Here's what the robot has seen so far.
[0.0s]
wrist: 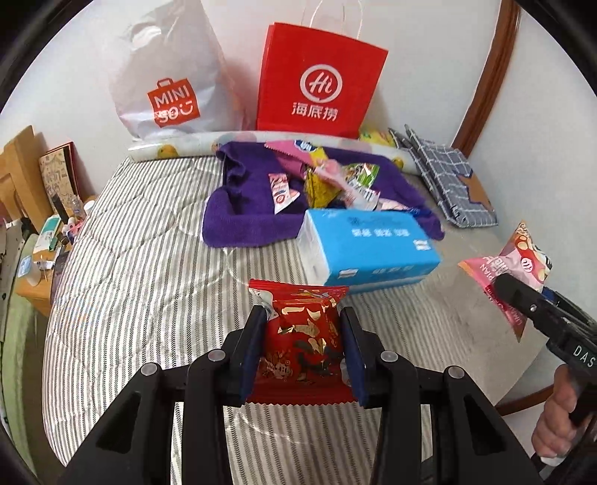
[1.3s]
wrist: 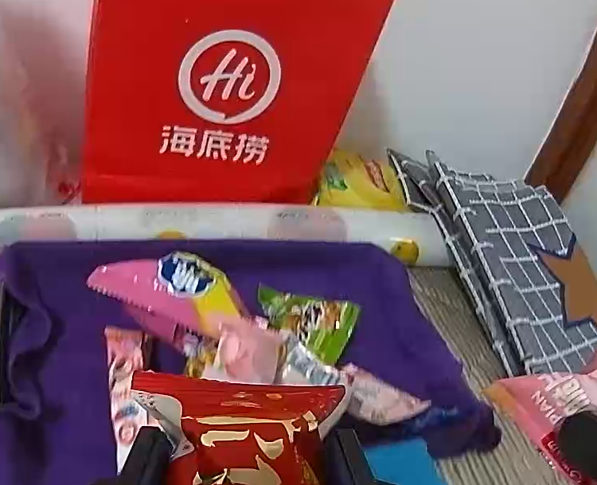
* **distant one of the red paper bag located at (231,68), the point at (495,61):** the point at (495,61)
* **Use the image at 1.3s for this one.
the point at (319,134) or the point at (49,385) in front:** the point at (49,385)
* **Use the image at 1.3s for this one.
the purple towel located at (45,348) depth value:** 298 mm
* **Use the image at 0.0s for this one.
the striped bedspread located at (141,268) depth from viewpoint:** 218 mm
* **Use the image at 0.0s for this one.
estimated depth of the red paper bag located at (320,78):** 351 mm
